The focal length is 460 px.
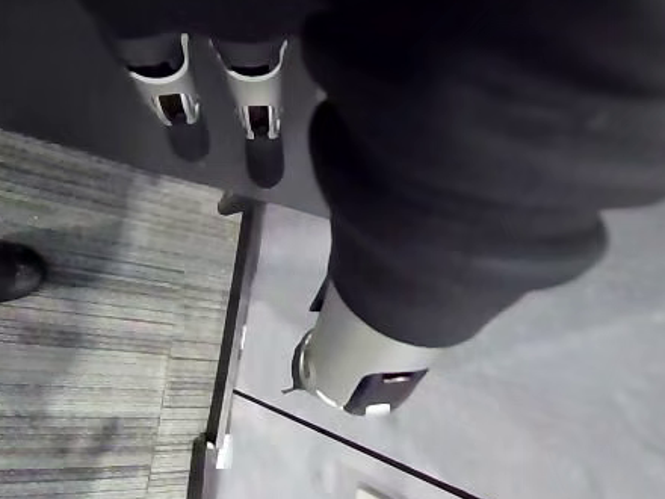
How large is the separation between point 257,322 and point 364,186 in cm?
58.5

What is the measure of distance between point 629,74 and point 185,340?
0.64 meters

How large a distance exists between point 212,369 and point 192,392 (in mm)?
39

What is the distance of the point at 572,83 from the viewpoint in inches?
1.85

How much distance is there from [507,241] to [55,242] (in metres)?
0.60

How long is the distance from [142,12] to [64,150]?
569 mm

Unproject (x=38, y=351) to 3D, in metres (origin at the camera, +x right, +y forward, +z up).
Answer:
(-0.347, 0.531, -0.120)

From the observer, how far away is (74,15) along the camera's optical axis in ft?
0.49

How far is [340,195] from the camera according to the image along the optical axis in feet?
0.23

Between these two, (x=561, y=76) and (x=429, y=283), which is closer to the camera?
(x=561, y=76)

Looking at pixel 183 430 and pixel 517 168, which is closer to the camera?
pixel 517 168

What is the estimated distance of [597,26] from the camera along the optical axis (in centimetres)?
4.3

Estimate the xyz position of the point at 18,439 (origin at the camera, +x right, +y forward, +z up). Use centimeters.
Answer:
(-36.2, 52.1, -21.9)

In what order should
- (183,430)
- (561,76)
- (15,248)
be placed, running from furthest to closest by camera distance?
(183,430), (15,248), (561,76)

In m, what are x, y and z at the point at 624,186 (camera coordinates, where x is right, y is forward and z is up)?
(0.035, 0.056, 0.007)

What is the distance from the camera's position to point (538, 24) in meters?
0.04

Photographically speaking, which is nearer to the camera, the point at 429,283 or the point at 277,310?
the point at 429,283

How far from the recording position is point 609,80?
0.05 m

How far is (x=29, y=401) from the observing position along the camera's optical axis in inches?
20.73

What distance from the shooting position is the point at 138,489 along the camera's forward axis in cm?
59.6

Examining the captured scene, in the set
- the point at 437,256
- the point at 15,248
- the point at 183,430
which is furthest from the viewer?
the point at 183,430

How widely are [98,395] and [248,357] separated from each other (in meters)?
0.19

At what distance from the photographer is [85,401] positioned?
0.56m
